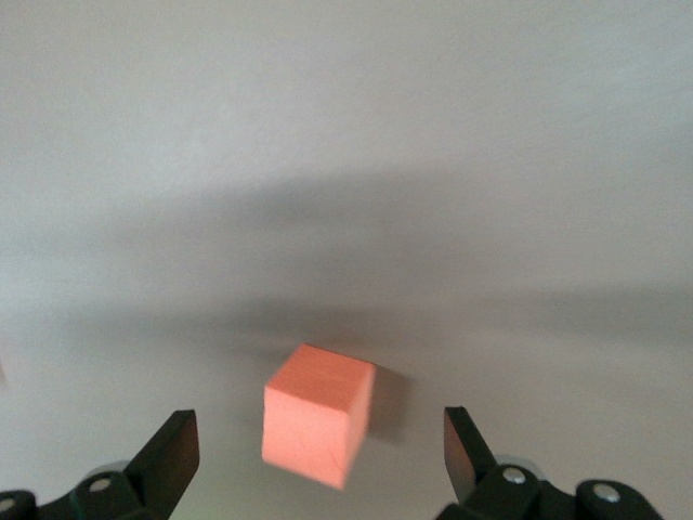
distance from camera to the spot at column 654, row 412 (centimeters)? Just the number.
25.5

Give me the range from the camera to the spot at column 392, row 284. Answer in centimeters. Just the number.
28.6

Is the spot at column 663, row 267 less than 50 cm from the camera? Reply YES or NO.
YES.

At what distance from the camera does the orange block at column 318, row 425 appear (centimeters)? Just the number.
25.7

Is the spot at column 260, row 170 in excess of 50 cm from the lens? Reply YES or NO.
NO.

